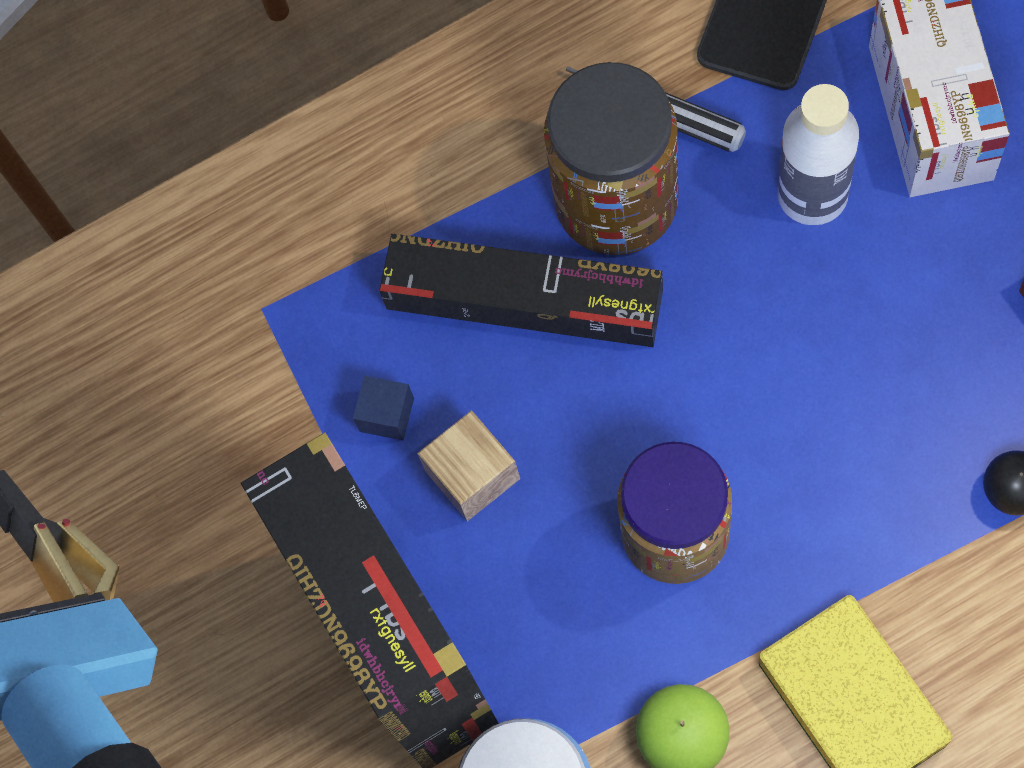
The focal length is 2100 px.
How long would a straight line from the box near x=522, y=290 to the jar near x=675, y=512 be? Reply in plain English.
The distance is about 0.7 ft.
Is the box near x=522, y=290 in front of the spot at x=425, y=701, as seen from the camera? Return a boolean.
False
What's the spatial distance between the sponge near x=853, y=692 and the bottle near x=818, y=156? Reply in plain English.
My estimate is 1.1 ft.
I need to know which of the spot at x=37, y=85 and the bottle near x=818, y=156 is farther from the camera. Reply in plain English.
That's the spot at x=37, y=85.
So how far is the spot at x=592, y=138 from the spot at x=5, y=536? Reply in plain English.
Around 1.6 ft.
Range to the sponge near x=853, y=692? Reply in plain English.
Looks like 4.4 ft.
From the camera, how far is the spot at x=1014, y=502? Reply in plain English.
Its depth is about 4.5 ft.
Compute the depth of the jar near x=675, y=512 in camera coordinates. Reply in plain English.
The jar near x=675, y=512 sits about 4.3 ft away.
